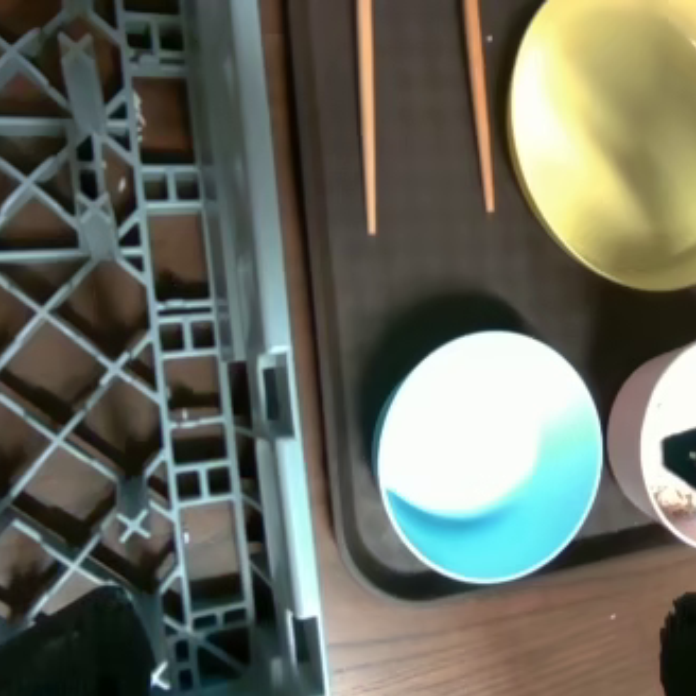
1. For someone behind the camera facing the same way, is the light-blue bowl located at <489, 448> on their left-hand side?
No.
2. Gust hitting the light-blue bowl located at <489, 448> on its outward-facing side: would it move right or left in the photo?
Left.
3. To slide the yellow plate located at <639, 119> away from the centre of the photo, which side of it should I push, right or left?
Left.
